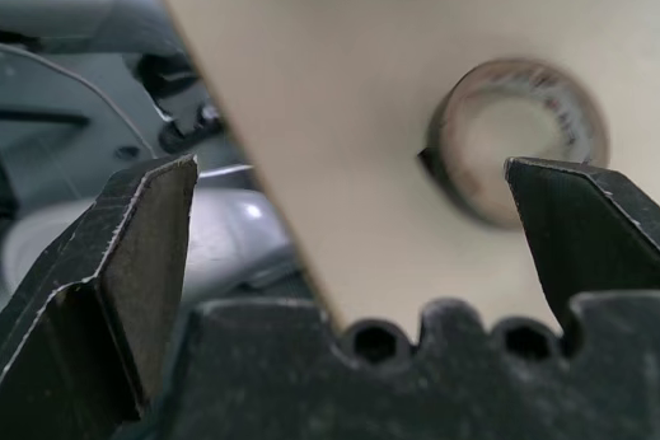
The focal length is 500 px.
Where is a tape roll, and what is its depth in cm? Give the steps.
Location: (516, 140)
Edge pixels: (443, 187), (580, 86)
Apparent size = √((580 − 443)² + (187 − 86)²) = 170 px
Actual size ≈ 5.4 cm
Depth = focal length × actual size / apparent size = 500 × 5.4 / 170 = 15.9 cm
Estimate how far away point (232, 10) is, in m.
0.176
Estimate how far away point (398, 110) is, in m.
0.168
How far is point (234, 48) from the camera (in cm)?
17.3
